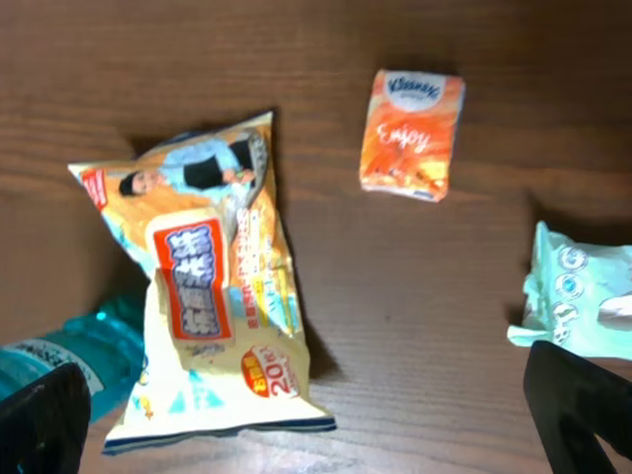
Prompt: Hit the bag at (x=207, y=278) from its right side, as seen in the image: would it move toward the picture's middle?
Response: No

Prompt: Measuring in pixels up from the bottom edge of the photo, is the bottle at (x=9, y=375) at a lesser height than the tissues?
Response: Yes

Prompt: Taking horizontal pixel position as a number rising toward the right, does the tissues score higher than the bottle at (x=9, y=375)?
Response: Yes

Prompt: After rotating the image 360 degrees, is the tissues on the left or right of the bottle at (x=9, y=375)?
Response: Right

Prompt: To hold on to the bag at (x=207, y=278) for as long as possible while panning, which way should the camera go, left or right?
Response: Left

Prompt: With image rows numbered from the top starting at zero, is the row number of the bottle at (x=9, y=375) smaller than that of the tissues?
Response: No

